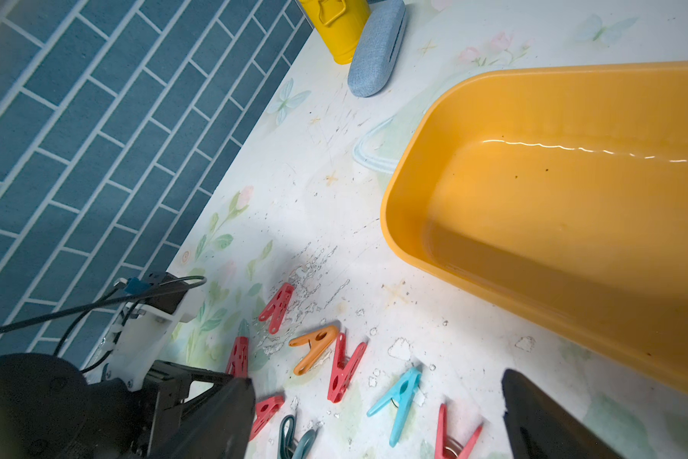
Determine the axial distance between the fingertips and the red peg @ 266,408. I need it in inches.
4.1 inches.
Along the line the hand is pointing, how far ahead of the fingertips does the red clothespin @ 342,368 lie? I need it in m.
0.107 meters.
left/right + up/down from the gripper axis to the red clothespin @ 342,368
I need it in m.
Left by 0.028 meters, down by 0.128 meters.
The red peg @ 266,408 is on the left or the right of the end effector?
Left.
